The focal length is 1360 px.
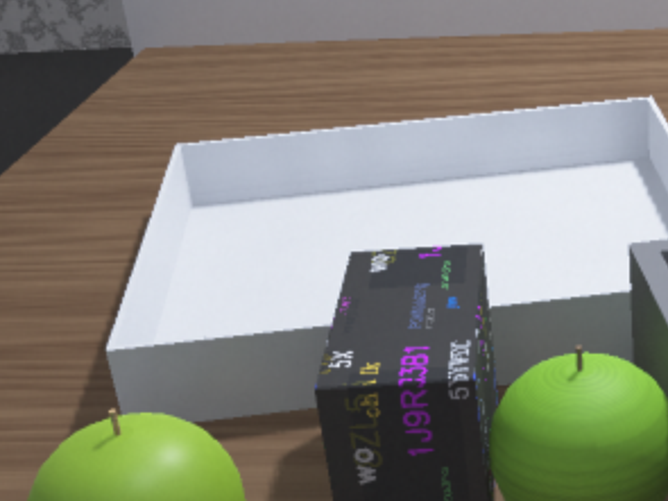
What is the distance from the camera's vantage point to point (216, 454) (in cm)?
53.0

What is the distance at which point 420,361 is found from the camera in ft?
1.731

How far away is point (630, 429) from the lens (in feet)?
1.653

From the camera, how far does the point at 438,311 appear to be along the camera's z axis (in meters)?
0.563
